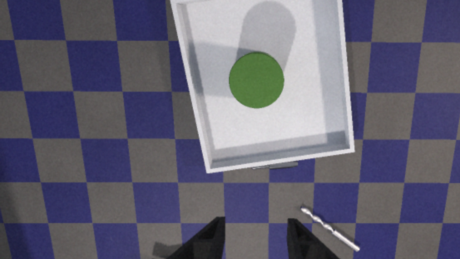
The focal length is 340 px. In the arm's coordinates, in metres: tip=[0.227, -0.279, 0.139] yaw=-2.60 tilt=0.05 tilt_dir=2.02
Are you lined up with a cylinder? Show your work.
Cylinder: at (256, 80)
Where the gripper would land: (260, 123)
Offset right in the image ≈ -0.004 m
Offset up in the image ≈ 0.046 m
Image right, in the arm's axes = (cos(yaw), sin(yaw)) = (cos(-2.60), sin(-2.60)) = (-0.857, -0.516)
Image up, in the arm's axes = (-sin(yaw), cos(yaw)) = (0.516, -0.857)
Move = offset right * image right + offset up * image up = -0.004 * (-0.857, -0.516) + 0.046 * (0.516, -0.857) = (0.027, -0.037) m
New position = tip + move = (0.227, -0.279) + (0.027, -0.037) = (0.254, -0.316) m
Length of the move = sqrt(0.027^2 + (-0.037)^2) = 0.046 m
Lined up (within 0.02 m)? 0.046 >= 0.02, so no
